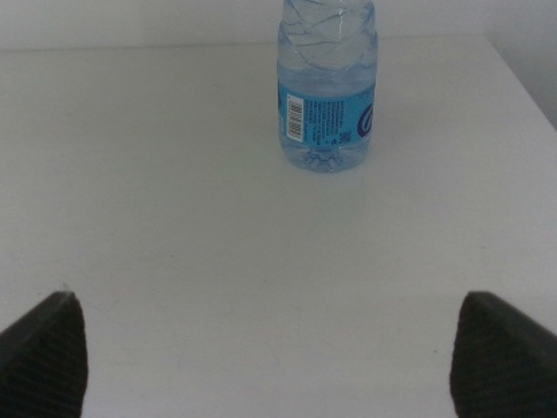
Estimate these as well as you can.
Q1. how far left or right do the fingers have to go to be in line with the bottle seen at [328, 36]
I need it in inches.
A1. 1.8 inches right, more or less.

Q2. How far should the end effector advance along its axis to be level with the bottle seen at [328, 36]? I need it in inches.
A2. About 10.7 inches, forward only.

